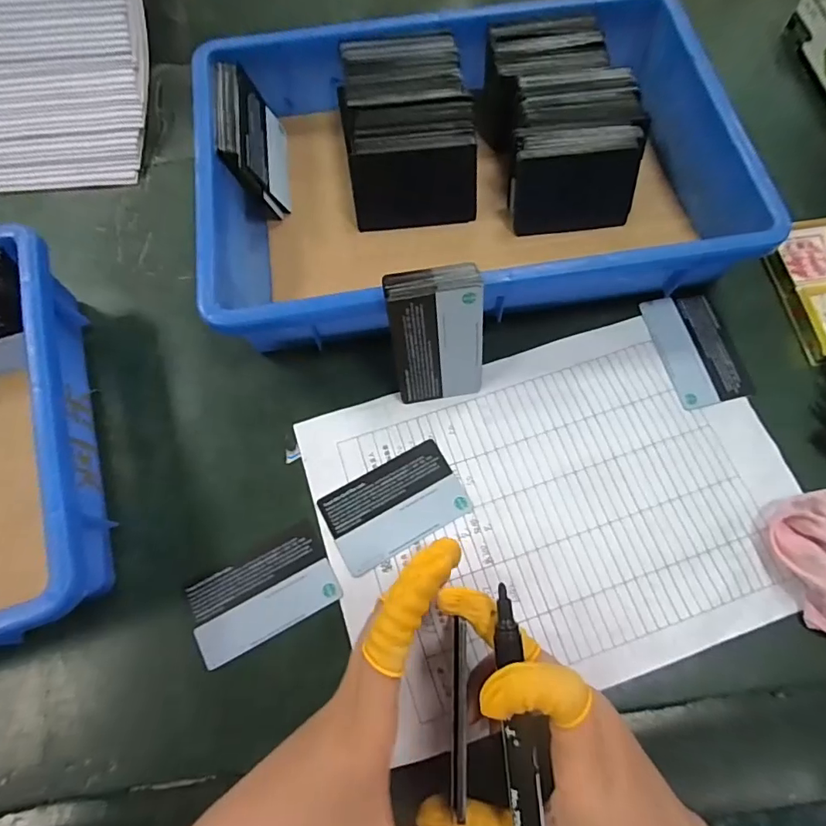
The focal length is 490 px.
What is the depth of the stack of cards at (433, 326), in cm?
30.3
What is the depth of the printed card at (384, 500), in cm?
31.0
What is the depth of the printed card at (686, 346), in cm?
34.4
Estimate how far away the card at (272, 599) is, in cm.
29.2
